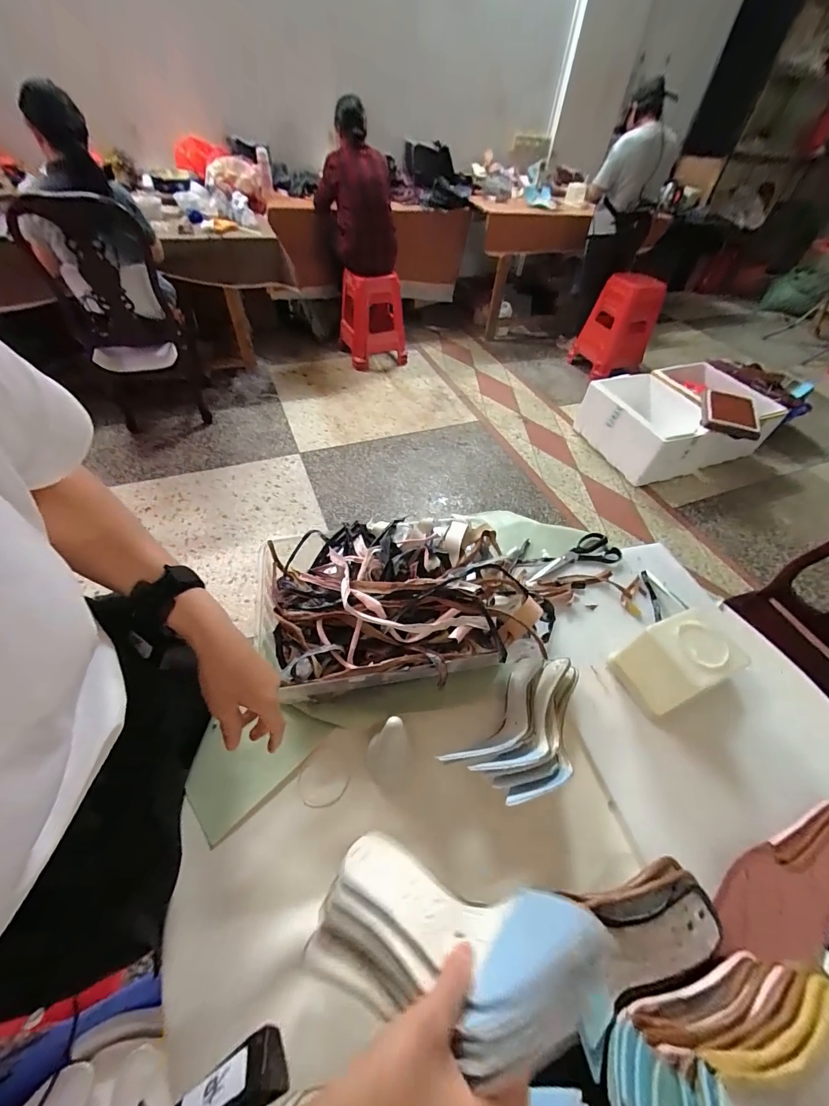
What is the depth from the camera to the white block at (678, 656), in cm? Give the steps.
Opposite edges: (630, 694), (722, 628)
True span across the view ≈ 17.1 cm
Apparent span = sqrt((722 - 630)^2 + (694 - 628)^2) = 113 px
Focal length ≈ 390 px
Depth = focal length * true span / apparent span = 390 * 17.1 / 113 = 59.0 cm
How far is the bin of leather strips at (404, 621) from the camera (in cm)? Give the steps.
Opposite edges: (262, 643), (548, 606)
True span across the view ≈ 44.6 cm
Apparent span = sqrt((548 - 262)^2 + (643 - 606)^2) = 288 px
Depth = focal length * true span / apparent span = 390 * 44.6 / 288 = 60.4 cm
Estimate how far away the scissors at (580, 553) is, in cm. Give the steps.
Opposite edges: (526, 579), (621, 553)
True span across the view ≈ 19.6 cm
Apparent span = sqrt((621 - 526)^2 + (579 - 553)^2) = 98 px
Depth = focal length * true span / apparent span = 390 * 19.6 / 98 = 78.0 cm
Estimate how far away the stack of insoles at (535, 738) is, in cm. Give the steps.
Opposite edges: (454, 762), (567, 659)
True span across the view ≈ 20.9 cm
Apparent span = sqrt((567 - 454)^2 + (762 - 659)^2) = 153 px
Depth = focal length * true span / apparent span = 390 * 20.9 / 153 = 53.3 cm
